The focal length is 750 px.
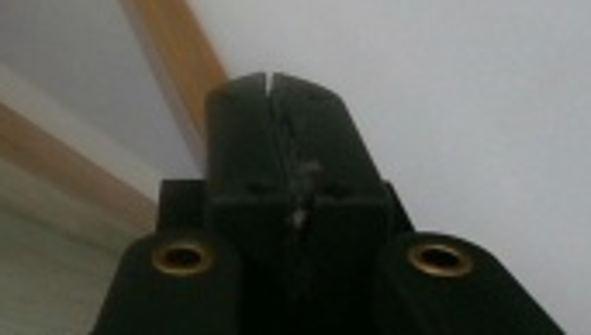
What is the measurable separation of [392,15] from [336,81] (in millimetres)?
37

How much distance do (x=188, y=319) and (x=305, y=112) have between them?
0.05 metres

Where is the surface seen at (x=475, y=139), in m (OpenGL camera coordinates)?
(0.053, 0.009, -0.237)

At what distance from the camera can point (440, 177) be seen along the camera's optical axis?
229mm

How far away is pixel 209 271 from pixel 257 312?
0.01m

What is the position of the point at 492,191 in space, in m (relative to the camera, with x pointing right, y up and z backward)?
(0.055, -0.006, -0.226)

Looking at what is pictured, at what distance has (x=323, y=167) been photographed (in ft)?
0.29

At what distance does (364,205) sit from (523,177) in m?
0.16

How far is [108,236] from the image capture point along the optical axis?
0.342 feet

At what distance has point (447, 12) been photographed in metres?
0.27

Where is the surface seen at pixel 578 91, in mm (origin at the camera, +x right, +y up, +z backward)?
(88, 24, -248)

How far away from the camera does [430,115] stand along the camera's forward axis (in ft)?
0.80

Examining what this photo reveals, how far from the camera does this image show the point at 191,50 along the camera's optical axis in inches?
10.04

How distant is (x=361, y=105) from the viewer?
24.4cm

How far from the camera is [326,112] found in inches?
4.24

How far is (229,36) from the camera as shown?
262mm

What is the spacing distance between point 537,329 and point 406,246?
1.6 centimetres
